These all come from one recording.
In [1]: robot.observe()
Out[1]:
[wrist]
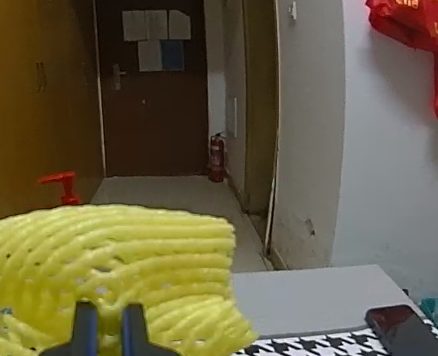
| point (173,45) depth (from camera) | 3.72 m |
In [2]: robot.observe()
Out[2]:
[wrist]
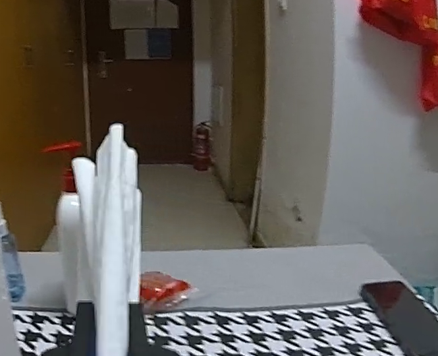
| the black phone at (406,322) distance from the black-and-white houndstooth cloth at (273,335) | 0.18 m |
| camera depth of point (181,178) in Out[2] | 3.60 m |
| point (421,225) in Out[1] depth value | 1.49 m |
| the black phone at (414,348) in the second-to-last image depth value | 0.42 m |
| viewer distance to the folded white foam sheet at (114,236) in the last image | 0.11 m |
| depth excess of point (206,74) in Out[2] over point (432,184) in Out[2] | 2.34 m |
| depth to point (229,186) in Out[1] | 3.75 m |
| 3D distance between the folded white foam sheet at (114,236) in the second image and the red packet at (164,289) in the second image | 0.37 m |
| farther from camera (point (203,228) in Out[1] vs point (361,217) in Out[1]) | point (361,217) in Out[1] |
